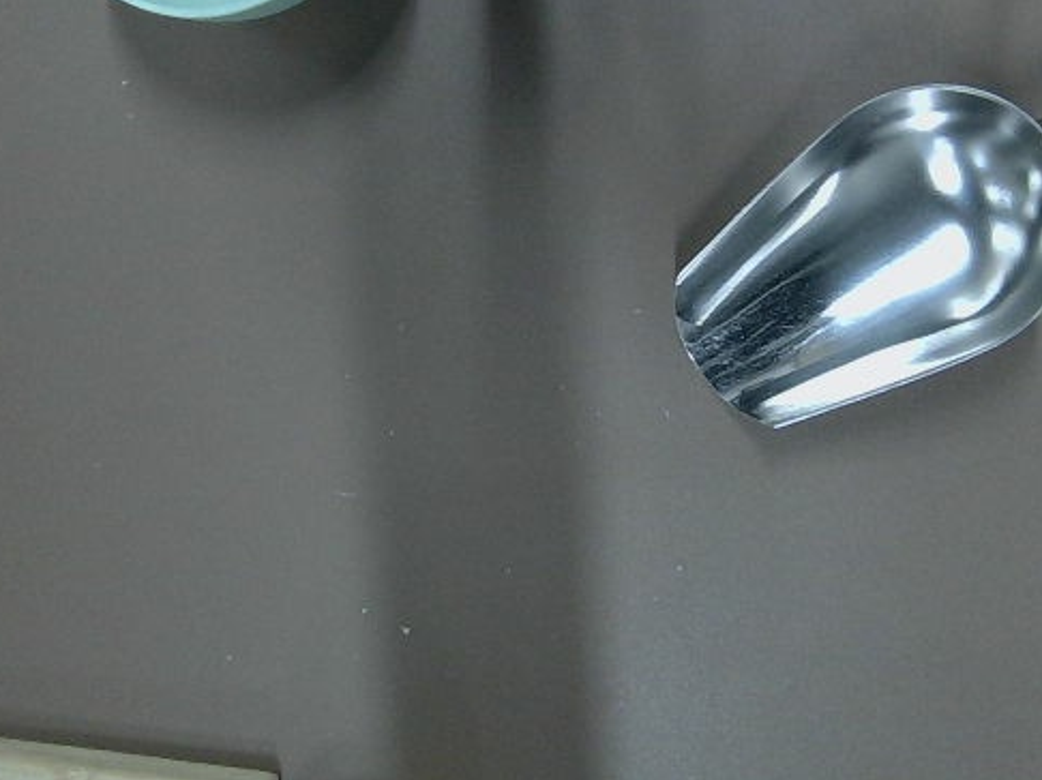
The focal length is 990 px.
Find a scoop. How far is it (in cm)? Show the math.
Pixel: (914, 241)
Edge pixels: (936, 87), (1030, 322)
Size in the image = √((1030 - 936)² + (322 - 87)²) = 253 px
True size ≈ 8.9 cm
Distance = focal length × true size / size in the image = 990 × 8.9 / 253 = 34.8 cm
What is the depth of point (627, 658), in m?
0.407
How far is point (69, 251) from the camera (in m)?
0.430
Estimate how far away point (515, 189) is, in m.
0.406
